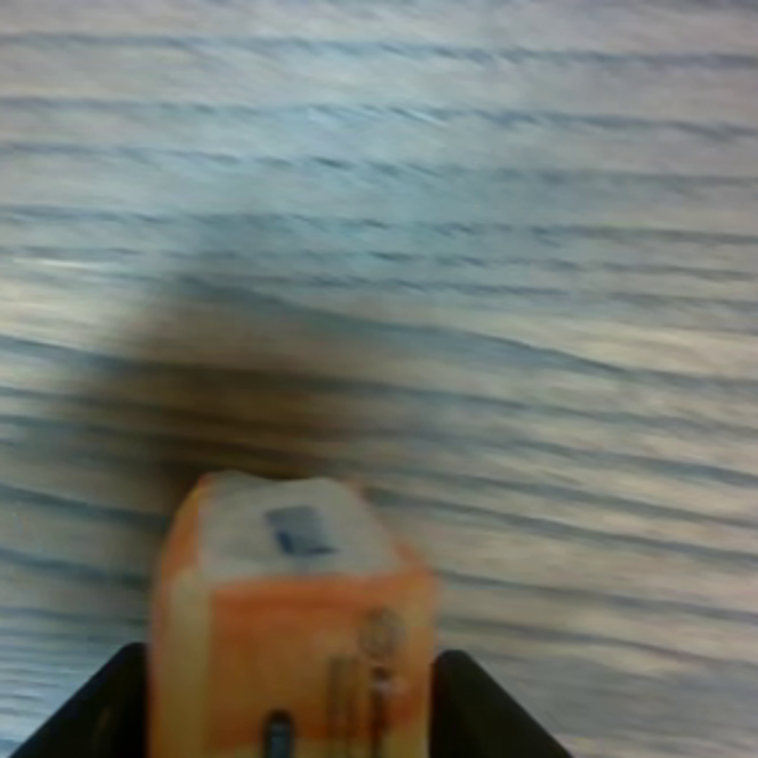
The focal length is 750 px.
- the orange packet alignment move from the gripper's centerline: 0.0 cm left, then 2.5 cm up
